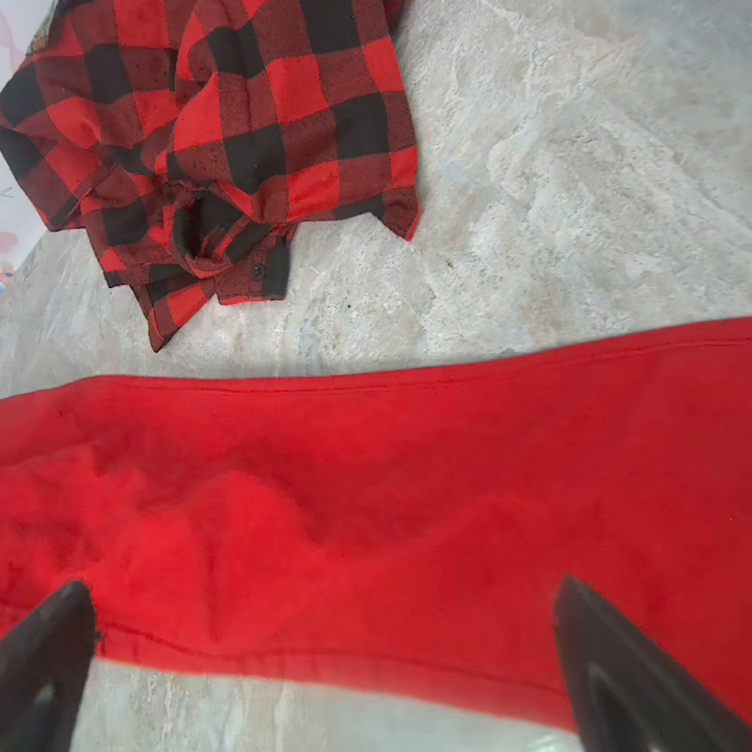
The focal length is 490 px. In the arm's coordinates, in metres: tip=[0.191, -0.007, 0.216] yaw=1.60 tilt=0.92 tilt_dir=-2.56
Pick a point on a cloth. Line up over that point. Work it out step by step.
Cloth: pixel (204, 118)
Where the gripper would land: (539, 523)
Offset right in the image ≈ -0.161 m
Offset up in the image ≈ 0.235 m
Image right, in the arm's axes = (cos(yaw), sin(yaw)) = (cos(1.60), sin(1.60)) = (-0.029, 1.000)
Image up, in the arm's axes = (-sin(yaw), cos(yaw)) = (-1.000, -0.029)
Move = offset right × image right + offset up × image up = -0.161 × (-0.029, 1.000) + 0.235 × (-1.000, -0.029) = (-0.230, -0.168) m
Goal = tip + move = (0.191, -0.007) + (-0.230, -0.168) = (-0.039, -0.175) m
Distance to move = √((-0.230)² + (-0.168)²) = 0.285 m
Lined up before moving (within 0.02 m)? 0.285 ≥ 0.02, so no
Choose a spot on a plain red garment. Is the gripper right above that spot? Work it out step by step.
Plain red garment: pixel (340, 531)
Where the gripper would land: (539, 523)
Offset right in the image ≈ -0.113 m
Offset up in the image ≈ -0.008 m
Image right, in the arm's axes = (cos(yaw), sin(yaw)) = (cos(1.60), sin(1.60)) = (-0.029, 1.000)
Image up, in the arm's axes = (-sin(yaw), cos(yaw)) = (-1.000, -0.029)
Move = offset right × image right + offset up × image up = -0.113 × (-0.029, 1.000) + (-0.008) × (-1.000, -0.029) = (0.011, -0.113) m
Goal = tip + move = (0.191, -0.007) + (0.011, -0.113) = (0.202, -0.120) m
Distance to move = √(0.011² + (-0.113)²) = 0.114 m
Lined up (within 0.02 m)? 0.114 ≥ 0.02, so no
